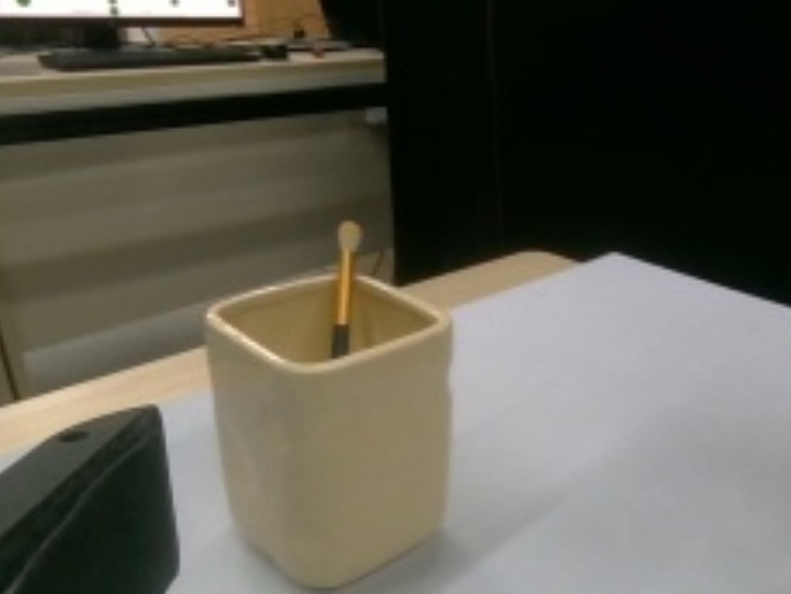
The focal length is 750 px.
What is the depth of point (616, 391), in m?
0.486
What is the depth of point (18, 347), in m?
1.397
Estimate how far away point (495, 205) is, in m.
1.620
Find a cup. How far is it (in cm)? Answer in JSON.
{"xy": [329, 423], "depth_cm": 27.1}
